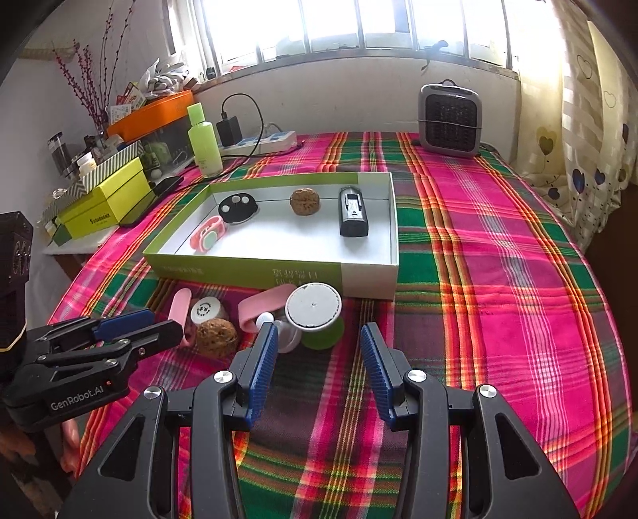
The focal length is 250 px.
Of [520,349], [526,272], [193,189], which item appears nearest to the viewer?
[520,349]

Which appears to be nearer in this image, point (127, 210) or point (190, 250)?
point (190, 250)

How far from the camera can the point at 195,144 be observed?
381 millimetres

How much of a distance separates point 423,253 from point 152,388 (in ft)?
0.696

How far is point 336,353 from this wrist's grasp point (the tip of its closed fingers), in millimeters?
32

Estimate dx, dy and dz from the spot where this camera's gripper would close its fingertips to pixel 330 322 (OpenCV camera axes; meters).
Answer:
(0.007, -0.006, 0.005)

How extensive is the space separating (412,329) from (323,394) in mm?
73

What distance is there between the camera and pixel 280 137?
45.9 cm

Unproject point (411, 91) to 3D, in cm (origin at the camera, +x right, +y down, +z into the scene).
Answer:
(23.9, -44.6, 46.9)

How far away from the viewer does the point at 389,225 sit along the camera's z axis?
23.4 centimetres

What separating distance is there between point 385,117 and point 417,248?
0.507 m

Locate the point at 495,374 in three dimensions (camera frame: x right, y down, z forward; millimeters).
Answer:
(116, 69, 117)

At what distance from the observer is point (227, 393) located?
0.236ft

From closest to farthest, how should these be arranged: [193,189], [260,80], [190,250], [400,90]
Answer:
1. [190,250]
2. [193,189]
3. [400,90]
4. [260,80]

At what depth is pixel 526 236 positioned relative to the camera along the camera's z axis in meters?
0.197

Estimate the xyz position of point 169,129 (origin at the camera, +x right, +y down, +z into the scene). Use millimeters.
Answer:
(-407, -381, 509)

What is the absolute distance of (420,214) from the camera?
0.806 ft

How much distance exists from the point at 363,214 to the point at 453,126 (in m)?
0.289

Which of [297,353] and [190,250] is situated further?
[190,250]

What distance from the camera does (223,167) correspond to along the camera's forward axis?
46.4 centimetres

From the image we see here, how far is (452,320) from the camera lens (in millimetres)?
152

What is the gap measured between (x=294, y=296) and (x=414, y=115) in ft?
2.001

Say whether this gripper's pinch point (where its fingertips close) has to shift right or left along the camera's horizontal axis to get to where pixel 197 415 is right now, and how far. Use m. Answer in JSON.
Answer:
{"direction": "left", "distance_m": 0.037}

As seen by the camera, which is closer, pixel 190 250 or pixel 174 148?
pixel 190 250

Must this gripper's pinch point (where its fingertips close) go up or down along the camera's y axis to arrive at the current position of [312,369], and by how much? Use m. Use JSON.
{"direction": "down", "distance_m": 0.028}

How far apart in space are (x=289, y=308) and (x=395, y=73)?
62.7 cm

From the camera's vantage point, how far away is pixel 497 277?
0.169 metres
